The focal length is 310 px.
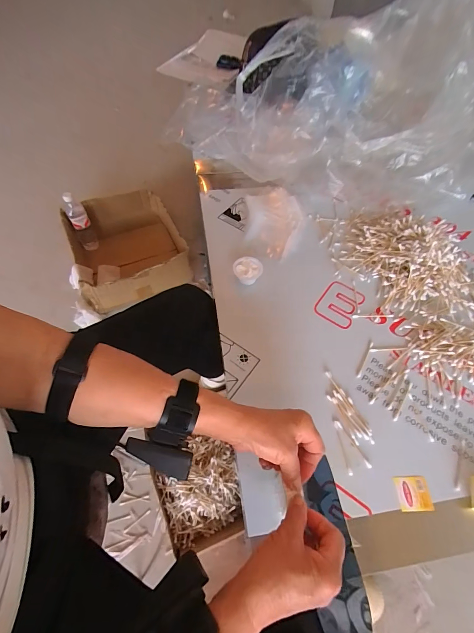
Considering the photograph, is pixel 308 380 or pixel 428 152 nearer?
pixel 308 380

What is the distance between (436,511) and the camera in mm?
402

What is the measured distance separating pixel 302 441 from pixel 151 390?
175mm

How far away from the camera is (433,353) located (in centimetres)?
50.4

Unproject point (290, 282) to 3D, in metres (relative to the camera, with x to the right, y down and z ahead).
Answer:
(0.105, -0.066, 0.609)

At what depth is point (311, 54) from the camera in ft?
2.193

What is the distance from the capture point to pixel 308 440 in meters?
0.348

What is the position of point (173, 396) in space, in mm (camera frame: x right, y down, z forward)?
(-64, 81, 317)

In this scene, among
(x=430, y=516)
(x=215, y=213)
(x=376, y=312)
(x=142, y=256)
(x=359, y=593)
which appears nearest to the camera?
(x=359, y=593)

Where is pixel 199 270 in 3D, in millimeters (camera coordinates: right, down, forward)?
(-136, -168, 1141)

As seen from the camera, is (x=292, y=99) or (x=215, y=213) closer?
(x=215, y=213)

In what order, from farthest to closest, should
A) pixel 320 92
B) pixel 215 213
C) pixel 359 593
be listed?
pixel 320 92 > pixel 215 213 > pixel 359 593

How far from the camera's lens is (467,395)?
1.589 ft

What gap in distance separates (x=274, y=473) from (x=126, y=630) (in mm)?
219

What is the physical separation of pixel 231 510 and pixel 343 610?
0.421 meters

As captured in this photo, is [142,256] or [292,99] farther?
[142,256]

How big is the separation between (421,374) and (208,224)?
1.619ft

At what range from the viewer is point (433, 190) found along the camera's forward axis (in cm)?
68.2

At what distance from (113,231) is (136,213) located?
11.8 centimetres

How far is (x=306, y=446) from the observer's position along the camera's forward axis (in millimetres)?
355

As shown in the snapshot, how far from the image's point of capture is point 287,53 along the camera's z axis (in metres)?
0.687

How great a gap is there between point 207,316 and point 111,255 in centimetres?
75.4

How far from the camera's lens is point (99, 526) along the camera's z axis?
40.5 centimetres
